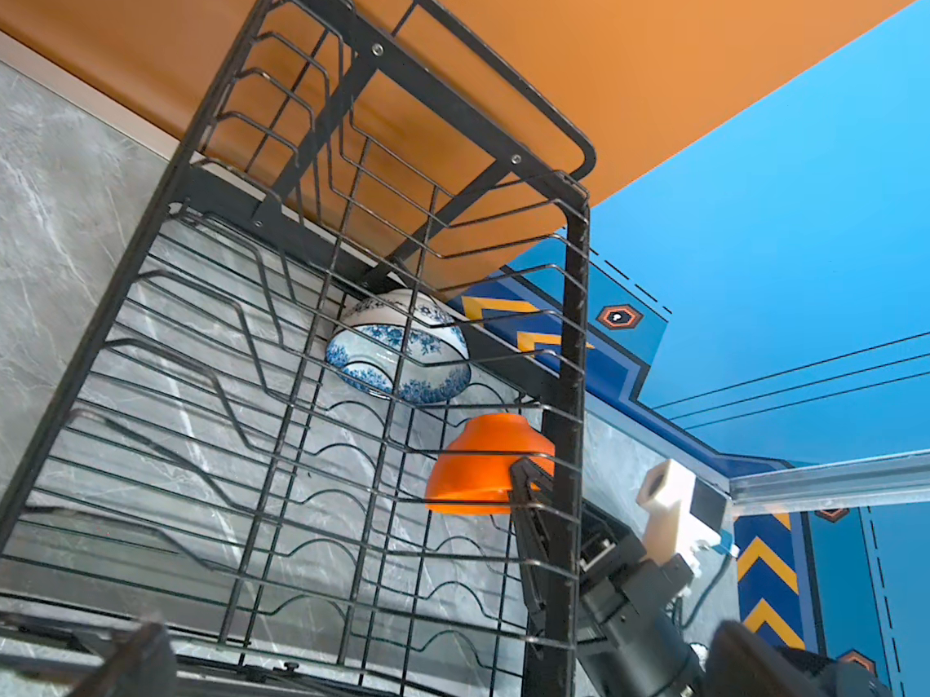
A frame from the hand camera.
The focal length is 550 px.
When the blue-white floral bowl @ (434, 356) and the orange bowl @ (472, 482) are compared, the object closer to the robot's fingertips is the orange bowl.
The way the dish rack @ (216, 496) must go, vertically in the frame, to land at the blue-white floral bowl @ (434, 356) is up.
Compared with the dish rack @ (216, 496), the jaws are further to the right in the image.
